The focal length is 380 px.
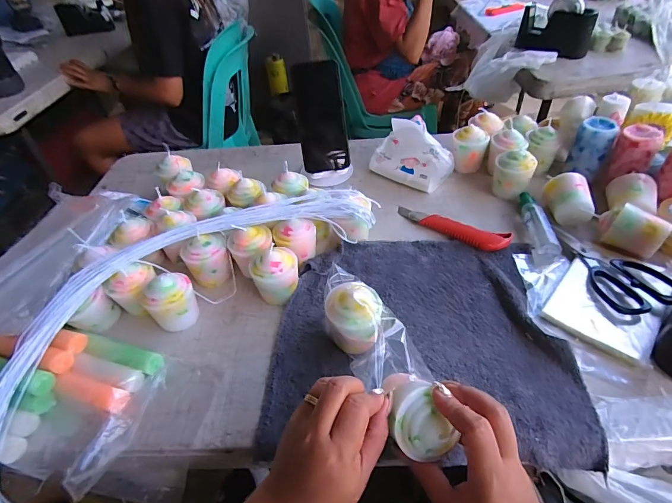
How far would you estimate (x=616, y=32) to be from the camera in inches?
38.20

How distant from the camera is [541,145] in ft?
1.979

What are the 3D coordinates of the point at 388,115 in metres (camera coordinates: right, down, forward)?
(0.199, -0.516, 1.422)

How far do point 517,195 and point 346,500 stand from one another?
19.72 inches

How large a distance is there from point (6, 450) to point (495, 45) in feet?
4.403

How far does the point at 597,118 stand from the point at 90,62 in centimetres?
153.4

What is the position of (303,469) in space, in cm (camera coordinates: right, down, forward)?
(-2.3, 15.2, 26.2)

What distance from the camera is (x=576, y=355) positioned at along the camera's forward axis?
38.6 cm

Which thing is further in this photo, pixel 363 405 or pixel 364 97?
pixel 364 97

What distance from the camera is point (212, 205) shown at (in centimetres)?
55.5

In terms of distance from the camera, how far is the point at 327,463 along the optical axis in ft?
0.829

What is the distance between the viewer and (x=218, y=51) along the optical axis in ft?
3.792

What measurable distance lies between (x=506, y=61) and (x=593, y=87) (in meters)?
0.217

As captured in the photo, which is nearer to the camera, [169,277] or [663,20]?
[169,277]

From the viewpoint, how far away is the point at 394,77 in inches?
51.67

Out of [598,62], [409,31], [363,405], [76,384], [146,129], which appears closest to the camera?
[363,405]

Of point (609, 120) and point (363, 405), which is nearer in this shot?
point (363, 405)

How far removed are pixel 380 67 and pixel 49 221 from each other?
3.648ft

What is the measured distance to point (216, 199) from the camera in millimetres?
559

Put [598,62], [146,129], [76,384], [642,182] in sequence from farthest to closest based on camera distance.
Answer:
[146,129] → [598,62] → [642,182] → [76,384]

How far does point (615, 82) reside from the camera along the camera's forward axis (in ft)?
2.947

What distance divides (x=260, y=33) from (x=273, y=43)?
0.263 feet

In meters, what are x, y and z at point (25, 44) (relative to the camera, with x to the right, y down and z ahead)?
(-1.153, -0.770, 1.393)
